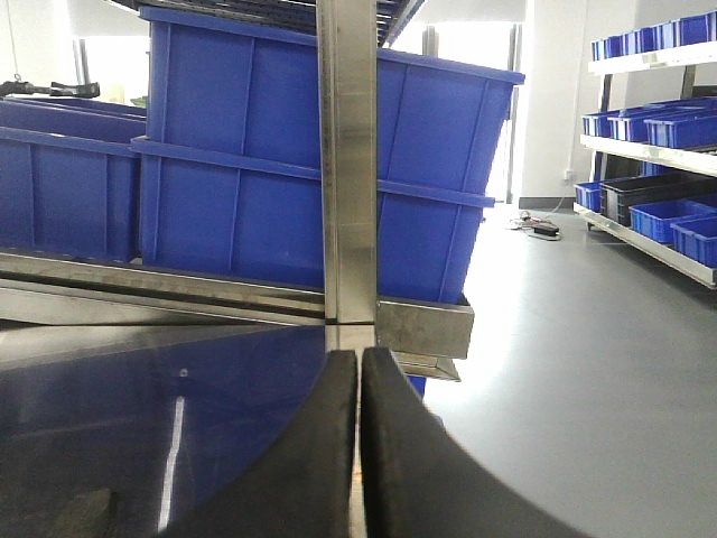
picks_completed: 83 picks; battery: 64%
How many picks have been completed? 83 picks
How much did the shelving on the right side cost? The photo can't tell me what the shelving cost.
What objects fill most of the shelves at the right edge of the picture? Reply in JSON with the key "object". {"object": "blue plastic bins"}
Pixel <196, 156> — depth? Pixel <196, 156> is at a depth of 70.5 cm.
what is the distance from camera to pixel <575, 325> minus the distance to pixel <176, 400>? Along the viewing axis, pixel <575, 325> lies beyond pixel <176, 400> by 252.6 cm.
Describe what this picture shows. A bright indoor space with a grey floor holds large blue plastic containers behind a shiny metal post, shelves of smaller blue bins on the right, and a dark gripper-like part in the foreground.
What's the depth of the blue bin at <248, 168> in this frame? Along the camera's viewing axis, the blue bin at <248, 168> is 71.0 cm out.
